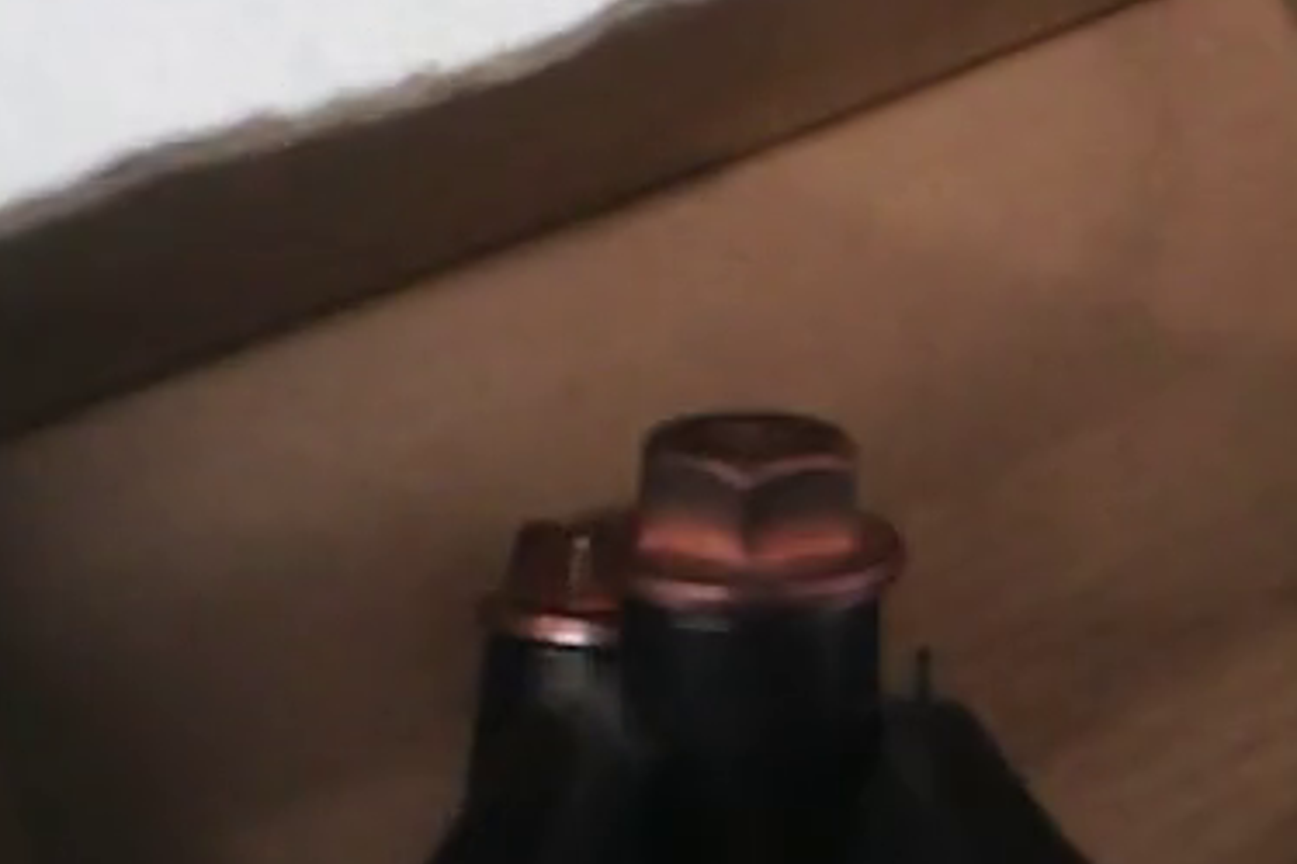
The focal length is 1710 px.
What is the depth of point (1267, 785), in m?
0.16
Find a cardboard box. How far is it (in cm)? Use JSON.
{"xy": [1288, 220], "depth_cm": 17.0}
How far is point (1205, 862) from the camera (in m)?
0.16
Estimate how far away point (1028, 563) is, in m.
0.16
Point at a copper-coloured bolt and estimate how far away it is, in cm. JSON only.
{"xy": [747, 508], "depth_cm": 10.5}
